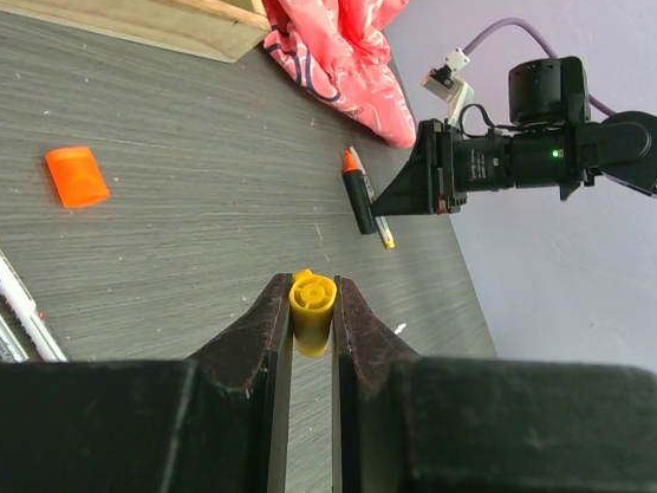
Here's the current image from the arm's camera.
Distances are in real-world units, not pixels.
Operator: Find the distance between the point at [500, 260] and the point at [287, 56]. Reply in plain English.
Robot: Close to 50.1 cm.
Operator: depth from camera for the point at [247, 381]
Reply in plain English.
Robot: That's 6.8 cm.
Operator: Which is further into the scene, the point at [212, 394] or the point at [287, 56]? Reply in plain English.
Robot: Farther: the point at [287, 56]
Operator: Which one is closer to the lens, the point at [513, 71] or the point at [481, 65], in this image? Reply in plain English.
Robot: I'd say the point at [513, 71].
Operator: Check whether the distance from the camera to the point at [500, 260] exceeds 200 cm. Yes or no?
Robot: no
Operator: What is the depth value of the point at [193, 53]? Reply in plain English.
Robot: That's 38.4 cm.
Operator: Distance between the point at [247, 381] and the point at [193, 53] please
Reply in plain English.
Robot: About 38.0 cm, straight-line.
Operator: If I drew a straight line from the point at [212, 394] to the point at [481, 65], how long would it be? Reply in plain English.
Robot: They're about 84.7 cm apart.
